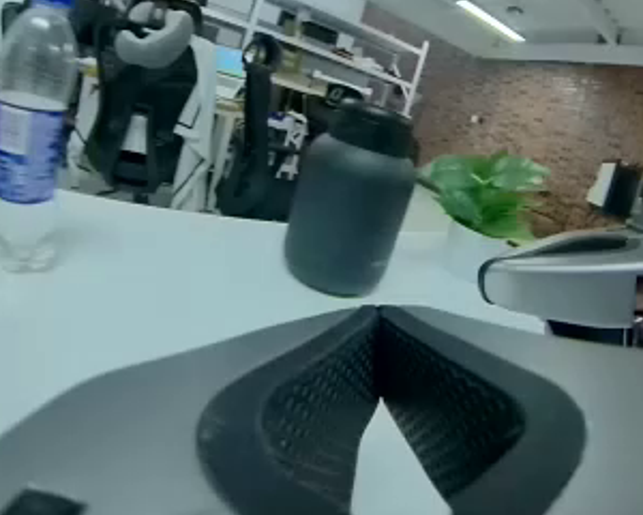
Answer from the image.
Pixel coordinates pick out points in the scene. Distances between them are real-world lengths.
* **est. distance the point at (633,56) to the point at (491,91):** 2.00 m
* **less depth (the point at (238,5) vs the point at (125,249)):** the point at (125,249)
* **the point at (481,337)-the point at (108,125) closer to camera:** the point at (481,337)
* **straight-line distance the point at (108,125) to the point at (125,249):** 1.24 m
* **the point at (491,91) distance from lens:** 3.80 m
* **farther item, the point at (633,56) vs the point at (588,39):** the point at (588,39)
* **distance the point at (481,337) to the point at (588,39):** 4.84 m
